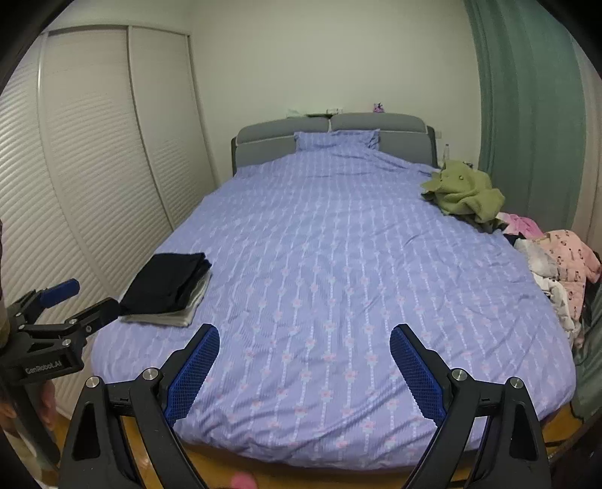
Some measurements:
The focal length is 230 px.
> Judge whether the spot at <358, 295> lies more than 30 centimetres away from the camera.
yes
> What depth would a depth sensor at the camera report for the spot at <148, 172> (centimeters)?
~144.6 centimetres
> For this image, determine the depth of the spot at <361, 193>. [centimeters]
~115.3 centimetres
> the spot at <203, 445> vs the spot at <166, 313>, which is further away
the spot at <166, 313>
> If you stretched a string from the spot at <203, 445> straight to the spot at <148, 172>, how long would it be (centimeters)?
~182.9 centimetres
> is the camera less than 100 centimetres away from the spot at <279, 282>
yes
> What distance separates the spot at <207, 422> from the camera (centimeters)?
~40.0 centimetres
> Judging from the image, how far is the spot at <166, 313> from the spot at <207, 422> (centimeters)?
~36.3 centimetres
